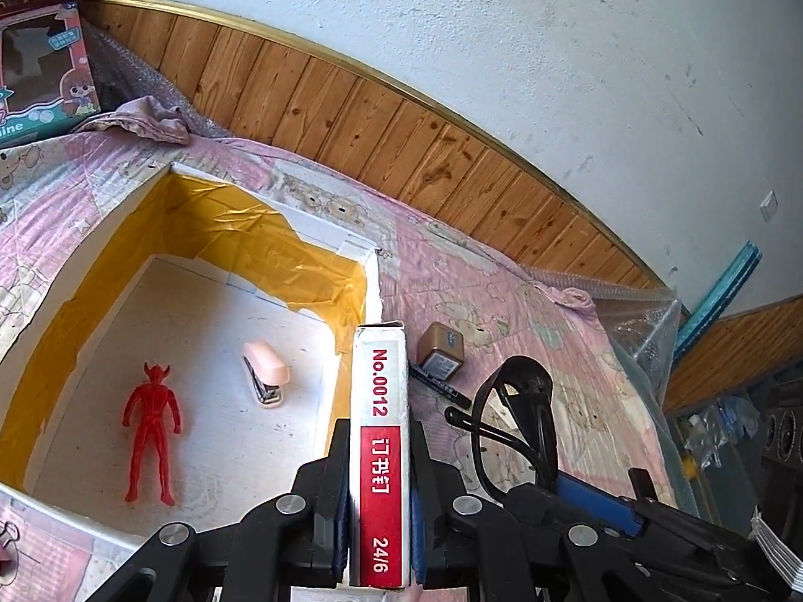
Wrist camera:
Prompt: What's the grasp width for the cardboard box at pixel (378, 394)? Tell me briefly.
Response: Maybe 1.4 cm.

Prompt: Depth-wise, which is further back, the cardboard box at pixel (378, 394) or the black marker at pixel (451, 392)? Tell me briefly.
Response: The black marker, by depth.

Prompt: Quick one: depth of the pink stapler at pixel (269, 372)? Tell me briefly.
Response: The camera is 31.1 cm from the pink stapler at pixel (269, 372).

